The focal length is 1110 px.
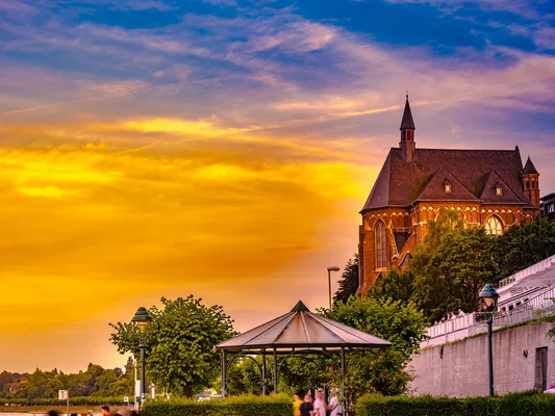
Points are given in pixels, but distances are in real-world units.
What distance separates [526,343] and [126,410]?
28.9m

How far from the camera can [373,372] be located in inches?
1881

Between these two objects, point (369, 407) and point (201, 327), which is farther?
point (201, 327)

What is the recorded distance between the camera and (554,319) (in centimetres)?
4868

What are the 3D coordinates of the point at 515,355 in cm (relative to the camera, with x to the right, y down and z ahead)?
(1213, 749, 5677)

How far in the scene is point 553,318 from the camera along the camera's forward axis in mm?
49177

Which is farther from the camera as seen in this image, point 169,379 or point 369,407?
point 169,379

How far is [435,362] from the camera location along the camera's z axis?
75130 mm

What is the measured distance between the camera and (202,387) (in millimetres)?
59082

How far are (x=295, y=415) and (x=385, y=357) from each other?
45.7 ft

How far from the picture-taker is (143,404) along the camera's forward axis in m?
42.0

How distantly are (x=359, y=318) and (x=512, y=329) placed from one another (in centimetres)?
793

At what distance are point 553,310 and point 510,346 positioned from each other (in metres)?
8.79

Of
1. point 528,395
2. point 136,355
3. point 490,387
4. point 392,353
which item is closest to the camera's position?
point 528,395

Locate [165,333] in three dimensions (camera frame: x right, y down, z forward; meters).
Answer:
(-5.80, 6.47, 57.34)

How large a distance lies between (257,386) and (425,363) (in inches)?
567

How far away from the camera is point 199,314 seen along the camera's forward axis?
58.4m

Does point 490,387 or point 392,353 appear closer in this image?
point 490,387

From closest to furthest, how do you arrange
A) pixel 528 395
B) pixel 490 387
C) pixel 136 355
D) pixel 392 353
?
pixel 528 395, pixel 490 387, pixel 392 353, pixel 136 355

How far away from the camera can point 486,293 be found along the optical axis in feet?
126

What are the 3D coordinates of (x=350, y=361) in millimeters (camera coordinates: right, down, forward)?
(3166, 6674, 48415)

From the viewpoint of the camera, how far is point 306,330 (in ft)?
137

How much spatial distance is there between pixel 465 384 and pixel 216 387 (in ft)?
66.6
